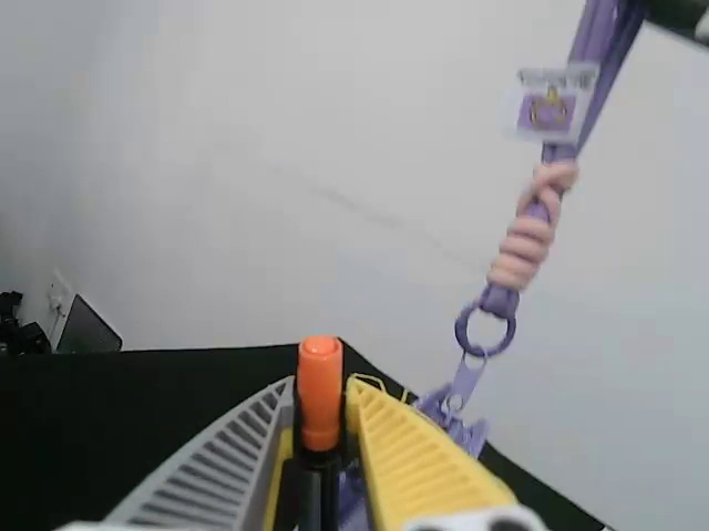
In this image, the depth of the spot at pixel <17, 210> is roughly 151 centimeters.
Taking depth into account, the spot at pixel <40, 330> and the spot at pixel <254, 206> are 94 centimeters apart.
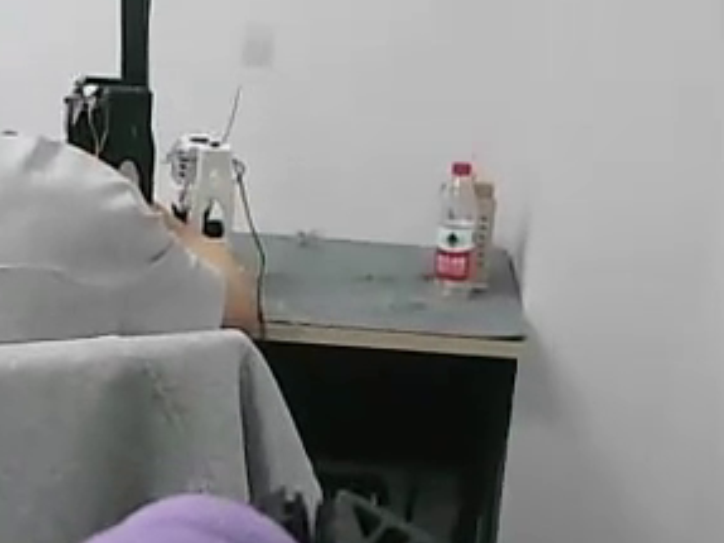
In this image, the depth of the spot at pixel <500, 511> is roughly 177 centimeters.
Taking depth into account, the spot at pixel <515, 66> and the spot at pixel <500, 511> are 71 centimeters apart.
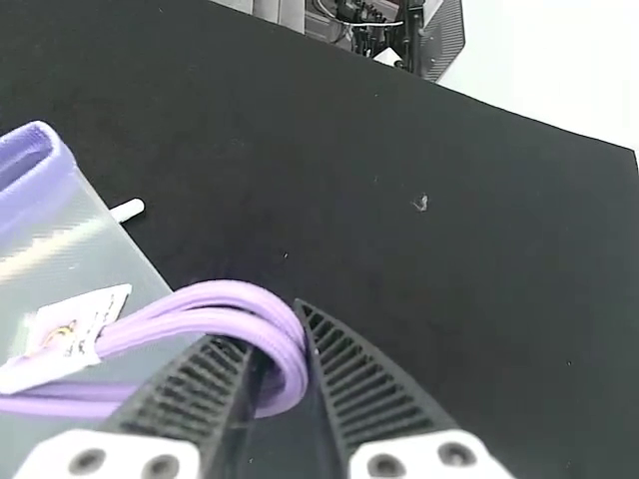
In this image, the depth of the spot at pixel <520, 362> is roughly 40 centimeters.
Taking depth into account, the spot at pixel <612, 135> and the spot at pixel <632, 330> are 31 centimeters apart.
